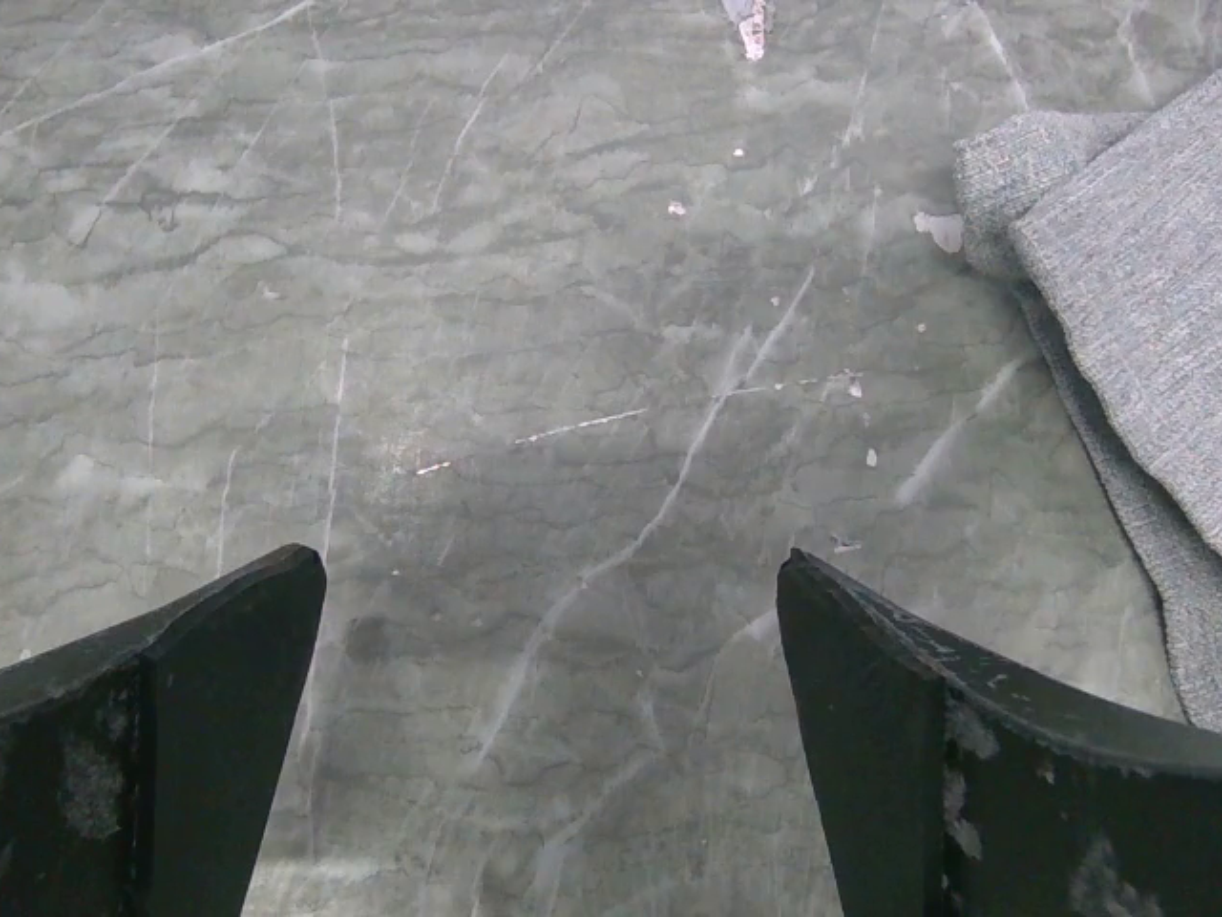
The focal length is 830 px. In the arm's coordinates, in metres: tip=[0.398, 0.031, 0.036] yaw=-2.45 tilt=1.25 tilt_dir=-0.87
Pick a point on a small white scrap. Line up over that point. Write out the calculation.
Small white scrap: at (934, 230)
Going straight down, the gripper lands at: (551, 587)
Gap right in the image ≈ 0.089 m
Gap up in the image ≈ 0.086 m
Image right, in the arm's axes = (cos(yaw), sin(yaw)) = (cos(-2.45), sin(-2.45)) = (-0.770, -0.638)
Image up, in the arm's axes = (-sin(yaw), cos(yaw)) = (0.638, -0.770)
Move = gap right * image right + gap up * image up = 0.089 * (-0.770, -0.638) + 0.086 * (0.638, -0.770) = (-0.014, -0.123) m
New position = tip + move = (0.398, 0.031) + (-0.014, -0.123) = (0.384, -0.092) m
Length of the move = sqrt((-0.014)^2 + (-0.123)^2) = 0.124 m
Lined up before moving (within 0.02 m)? 0.124 >= 0.02, so no
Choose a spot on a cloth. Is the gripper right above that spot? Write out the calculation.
Cloth: at (1192, 220)
Going straight down, the gripper lands at: (551, 587)
Gap right in the image ≈ 0.133 m
Gap up in the image ≈ 0.073 m
Image right, in the arm's axes = (cos(yaw), sin(yaw)) = (cos(-2.45), sin(-2.45)) = (-0.770, -0.638)
Image up, in the arm's axes = (-sin(yaw), cos(yaw)) = (0.638, -0.770)
Move = gap right * image right + gap up * image up = 0.133 * (-0.770, -0.638) + 0.073 * (0.638, -0.770) = (-0.056, -0.141) m
New position = tip + move = (0.398, 0.031) + (-0.056, -0.141) = (0.342, -0.110) m
Length of the move = sqrt((-0.056)^2 + (-0.141)^2) = 0.152 m
Lined up (within 0.02 m)? 0.152 >= 0.02, so no
